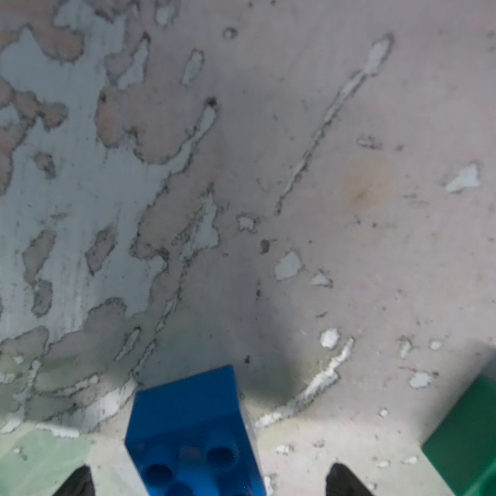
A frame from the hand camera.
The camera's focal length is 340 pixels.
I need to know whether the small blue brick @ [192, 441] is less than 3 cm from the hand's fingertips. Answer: yes
